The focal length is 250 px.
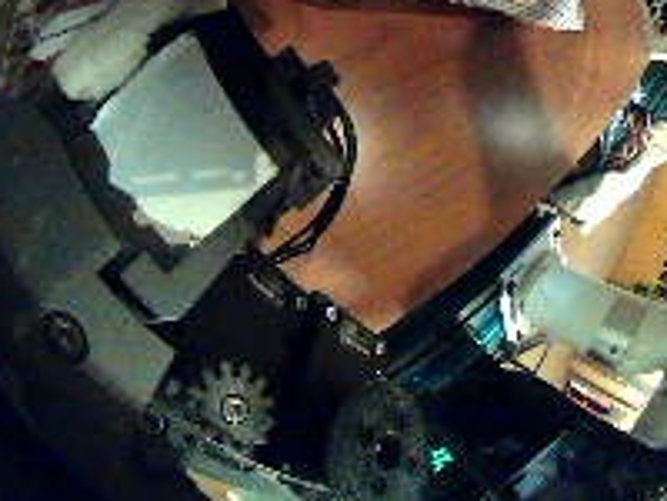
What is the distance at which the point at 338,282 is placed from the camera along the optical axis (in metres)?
0.139

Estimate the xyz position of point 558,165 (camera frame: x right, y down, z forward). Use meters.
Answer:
(0.190, -0.055, 0.153)

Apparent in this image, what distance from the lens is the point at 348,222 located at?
0.124m

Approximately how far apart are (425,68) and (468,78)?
0.100 feet

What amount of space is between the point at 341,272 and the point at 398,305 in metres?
0.048

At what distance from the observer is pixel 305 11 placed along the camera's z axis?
73 millimetres

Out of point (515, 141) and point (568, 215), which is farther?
point (568, 215)

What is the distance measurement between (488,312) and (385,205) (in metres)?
0.263

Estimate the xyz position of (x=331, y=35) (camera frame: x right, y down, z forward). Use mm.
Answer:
(-5, -87, 80)

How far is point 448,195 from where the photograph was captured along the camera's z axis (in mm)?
133

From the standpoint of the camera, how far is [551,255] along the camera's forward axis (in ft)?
0.914

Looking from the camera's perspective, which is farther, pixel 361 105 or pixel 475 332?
pixel 475 332

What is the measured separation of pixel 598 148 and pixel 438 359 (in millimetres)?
663

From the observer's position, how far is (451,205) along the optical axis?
0.448 feet

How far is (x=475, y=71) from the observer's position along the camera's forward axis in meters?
0.099

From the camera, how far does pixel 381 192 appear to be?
121 mm

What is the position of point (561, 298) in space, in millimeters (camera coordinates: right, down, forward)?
(264, 88, 243)

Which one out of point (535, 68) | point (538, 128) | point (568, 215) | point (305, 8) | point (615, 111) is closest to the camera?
point (305, 8)

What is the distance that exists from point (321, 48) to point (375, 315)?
14.6 centimetres

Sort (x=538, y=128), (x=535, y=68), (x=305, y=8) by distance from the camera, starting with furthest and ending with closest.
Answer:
(x=538, y=128) > (x=535, y=68) > (x=305, y=8)

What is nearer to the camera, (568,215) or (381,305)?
(381,305)

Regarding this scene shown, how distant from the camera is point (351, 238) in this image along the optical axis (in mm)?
129

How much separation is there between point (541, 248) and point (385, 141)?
304mm
